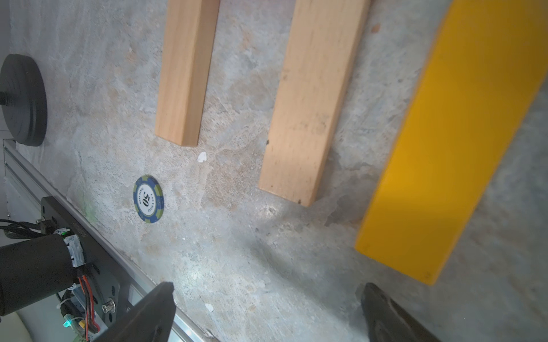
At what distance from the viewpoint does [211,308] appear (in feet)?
0.505

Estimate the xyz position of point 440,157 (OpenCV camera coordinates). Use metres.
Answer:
(0.064, -0.008, 0.070)

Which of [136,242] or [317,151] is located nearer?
[317,151]

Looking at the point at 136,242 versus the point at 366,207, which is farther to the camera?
the point at 136,242

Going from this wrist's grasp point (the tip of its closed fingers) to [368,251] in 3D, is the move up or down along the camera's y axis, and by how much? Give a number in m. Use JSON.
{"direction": "up", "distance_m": 0.022}

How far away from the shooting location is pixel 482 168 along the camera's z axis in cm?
6.5

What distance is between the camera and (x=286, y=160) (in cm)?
9.7

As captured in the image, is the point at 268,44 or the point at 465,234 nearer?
the point at 465,234

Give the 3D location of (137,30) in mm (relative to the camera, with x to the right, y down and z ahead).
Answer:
(-107, -119, 161)

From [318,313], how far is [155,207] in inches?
5.89

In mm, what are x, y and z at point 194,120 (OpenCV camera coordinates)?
(-49, -40, 134)

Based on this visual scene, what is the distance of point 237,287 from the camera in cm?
13.9

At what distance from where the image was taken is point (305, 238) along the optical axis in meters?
0.111

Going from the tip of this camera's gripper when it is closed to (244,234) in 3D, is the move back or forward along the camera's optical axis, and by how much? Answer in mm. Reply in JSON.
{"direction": "forward", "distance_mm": 37}

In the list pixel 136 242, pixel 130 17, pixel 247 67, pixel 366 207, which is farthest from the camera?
pixel 136 242

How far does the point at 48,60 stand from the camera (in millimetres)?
243

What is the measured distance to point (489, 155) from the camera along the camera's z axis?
0.064 metres

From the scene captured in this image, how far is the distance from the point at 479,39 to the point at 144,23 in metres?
0.208

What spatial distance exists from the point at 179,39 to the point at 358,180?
132 mm

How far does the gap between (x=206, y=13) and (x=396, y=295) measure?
0.177m

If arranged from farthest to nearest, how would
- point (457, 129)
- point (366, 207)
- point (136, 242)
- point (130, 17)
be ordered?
1. point (136, 242)
2. point (130, 17)
3. point (366, 207)
4. point (457, 129)

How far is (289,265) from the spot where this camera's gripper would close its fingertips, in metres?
0.027

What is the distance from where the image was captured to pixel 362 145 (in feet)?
0.304

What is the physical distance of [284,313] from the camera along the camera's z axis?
123 millimetres

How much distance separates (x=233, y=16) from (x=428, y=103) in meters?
0.114

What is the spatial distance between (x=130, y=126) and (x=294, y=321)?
0.203 meters

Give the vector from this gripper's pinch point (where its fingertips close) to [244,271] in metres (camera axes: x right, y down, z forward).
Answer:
(-0.016, 0.009, 0.040)
